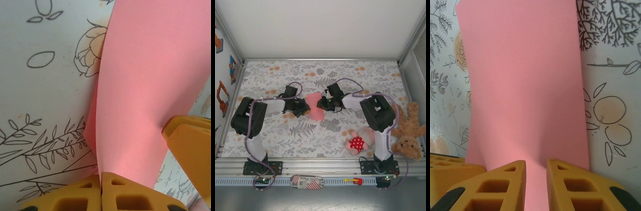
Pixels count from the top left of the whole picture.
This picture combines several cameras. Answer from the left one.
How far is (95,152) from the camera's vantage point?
0.09 m

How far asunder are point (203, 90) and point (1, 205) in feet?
0.48

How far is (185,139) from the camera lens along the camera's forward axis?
0.12m

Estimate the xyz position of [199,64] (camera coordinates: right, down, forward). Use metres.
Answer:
(0.058, -0.025, 0.128)

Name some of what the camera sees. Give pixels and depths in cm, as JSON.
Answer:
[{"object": "sheet", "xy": [162, 60], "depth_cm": 9.6}]

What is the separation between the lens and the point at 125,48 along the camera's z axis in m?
0.08

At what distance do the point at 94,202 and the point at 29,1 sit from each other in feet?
0.20

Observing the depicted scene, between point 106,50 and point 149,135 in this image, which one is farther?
point 149,135

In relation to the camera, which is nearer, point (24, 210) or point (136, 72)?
point (24, 210)

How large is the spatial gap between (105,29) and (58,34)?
1.8cm

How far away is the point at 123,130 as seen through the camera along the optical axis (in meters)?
0.10

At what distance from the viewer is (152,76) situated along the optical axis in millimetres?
96

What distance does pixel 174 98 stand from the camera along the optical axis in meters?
0.12

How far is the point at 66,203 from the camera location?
72 millimetres

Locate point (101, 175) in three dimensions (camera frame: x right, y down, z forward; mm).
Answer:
(-2, 30, 87)

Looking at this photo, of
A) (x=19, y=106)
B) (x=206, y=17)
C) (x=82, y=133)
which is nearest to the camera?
(x=19, y=106)

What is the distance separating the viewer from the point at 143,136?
116 millimetres

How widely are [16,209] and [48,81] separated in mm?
51
